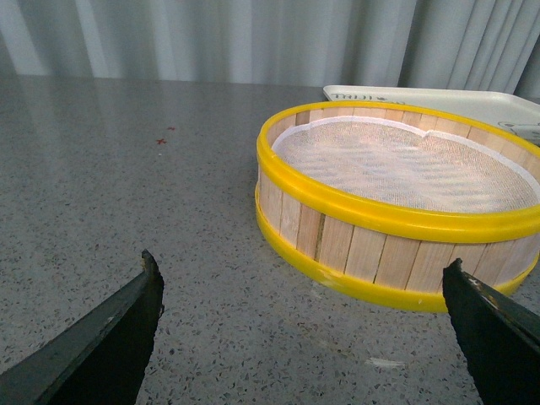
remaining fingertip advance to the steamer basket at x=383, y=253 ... 7.0 centimetres.
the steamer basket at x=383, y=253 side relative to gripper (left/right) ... Right.
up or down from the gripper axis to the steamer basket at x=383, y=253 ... Down.
